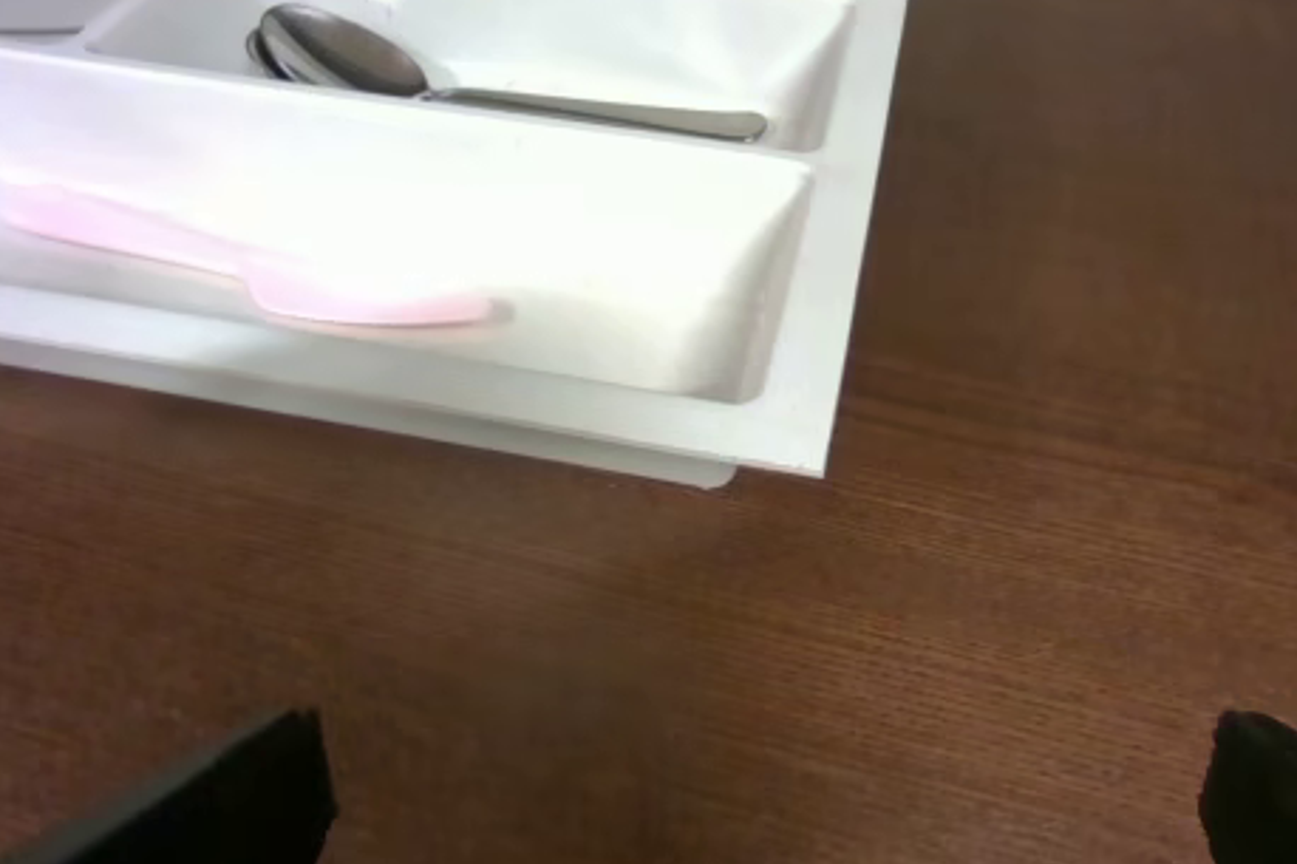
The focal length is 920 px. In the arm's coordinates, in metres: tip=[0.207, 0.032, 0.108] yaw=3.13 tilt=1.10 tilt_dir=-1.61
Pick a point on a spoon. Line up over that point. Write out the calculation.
Spoon: pixel (327, 52)
Going straight down, the gripper lands: below the image
Offset right in the image ≈ -0.155 m
Offset up in the image ≈ 0.278 m
Image right, in the arm's axes = (cos(yaw), sin(yaw)) = (cos(3.13), sin(3.13)) = (-1.000, 0.012)
Image up, in the arm's axes = (-sin(yaw), cos(yaw)) = (-0.012, -1.000)
Move = offset right × image right + offset up × image up = -0.155 × (-1.000, 0.012) + 0.278 × (-0.012, -1.000) = (0.152, -0.280) m
Target = tip + move = (0.207, 0.032) + (0.152, -0.280) = (0.359, -0.248) m
Distance to move = √(0.152² + (-0.280)²) = 0.319 m
Lined up already (within 0.02 m)? 0.319 ≥ 0.02, so no
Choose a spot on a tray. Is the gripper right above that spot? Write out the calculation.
Tray: pixel (655, 250)
Going straight down, the gripper lands: below the image
Offset right in the image ≈ -0.029 m
Offset up in the image ≈ 0.195 m
Image right, in the arm's axes = (cos(yaw), sin(yaw)) = (cos(3.13), sin(3.13)) = (-1.000, 0.012)
Image up, in the arm's axes = (-sin(yaw), cos(yaw)) = (-0.012, -1.000)
Move = offset right × image right + offset up × image up = -0.029 × (-1.000, 0.012) + 0.195 × (-0.012, -1.000) = (0.027, -0.195) m
Target = tip + move = (0.207, 0.032) + (0.027, -0.195) = (0.234, -0.163) m
Distance to move = √(0.027² + (-0.195)²) = 0.197 m
Lined up (within 0.02 m)? 0.197 ≥ 0.02, so no
